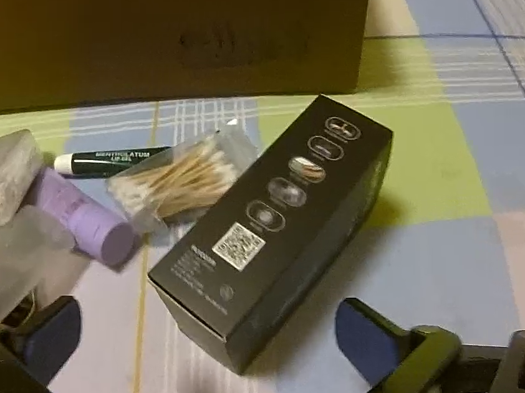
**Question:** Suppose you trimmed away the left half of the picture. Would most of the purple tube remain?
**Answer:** no

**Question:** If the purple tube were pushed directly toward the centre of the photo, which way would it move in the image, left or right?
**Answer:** right

